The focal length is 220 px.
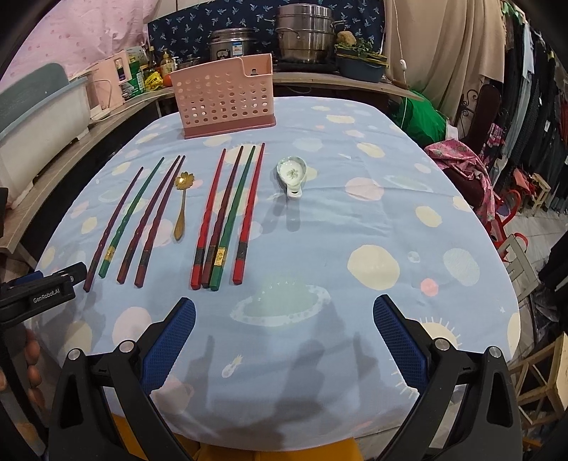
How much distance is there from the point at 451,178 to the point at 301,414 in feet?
3.74

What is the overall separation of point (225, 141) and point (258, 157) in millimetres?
97

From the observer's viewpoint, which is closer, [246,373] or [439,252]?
[246,373]

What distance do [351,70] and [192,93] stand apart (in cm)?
75.0

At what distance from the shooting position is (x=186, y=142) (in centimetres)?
36.1

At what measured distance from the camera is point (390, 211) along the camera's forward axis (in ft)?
0.74

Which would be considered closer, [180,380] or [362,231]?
[180,380]

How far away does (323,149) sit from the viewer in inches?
12.26

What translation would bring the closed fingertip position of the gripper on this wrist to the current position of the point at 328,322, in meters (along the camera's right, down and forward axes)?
(0.030, 0.026, 0.023)

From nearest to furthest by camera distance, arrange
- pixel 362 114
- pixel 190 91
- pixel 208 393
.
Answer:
pixel 208 393
pixel 190 91
pixel 362 114

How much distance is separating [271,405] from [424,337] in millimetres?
105

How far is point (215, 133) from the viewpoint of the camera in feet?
1.23

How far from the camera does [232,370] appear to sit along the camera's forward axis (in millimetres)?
130

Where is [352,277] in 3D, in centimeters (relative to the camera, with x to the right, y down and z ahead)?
(5.6, 3.2, 17.6)

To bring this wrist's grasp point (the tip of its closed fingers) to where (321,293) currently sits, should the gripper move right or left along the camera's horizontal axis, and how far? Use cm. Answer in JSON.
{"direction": "right", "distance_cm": 2.7}

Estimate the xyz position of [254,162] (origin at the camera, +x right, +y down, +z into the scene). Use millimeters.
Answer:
(-43, -106, 294)

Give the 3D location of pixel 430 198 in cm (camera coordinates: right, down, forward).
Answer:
(19.1, -5.2, 24.1)

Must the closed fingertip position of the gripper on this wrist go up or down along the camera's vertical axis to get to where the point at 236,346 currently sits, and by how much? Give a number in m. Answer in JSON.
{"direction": "down", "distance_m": 0.041}

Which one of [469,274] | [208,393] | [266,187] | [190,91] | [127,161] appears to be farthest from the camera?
[127,161]

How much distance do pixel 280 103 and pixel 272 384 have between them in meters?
0.59

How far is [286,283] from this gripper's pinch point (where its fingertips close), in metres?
0.04

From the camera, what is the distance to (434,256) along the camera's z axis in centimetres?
18.4

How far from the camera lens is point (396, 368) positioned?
0.407 feet

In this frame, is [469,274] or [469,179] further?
[469,179]

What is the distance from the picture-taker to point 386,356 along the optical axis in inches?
5.17

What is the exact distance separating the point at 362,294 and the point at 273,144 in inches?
10.40

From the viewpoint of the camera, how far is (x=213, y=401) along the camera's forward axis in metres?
0.11
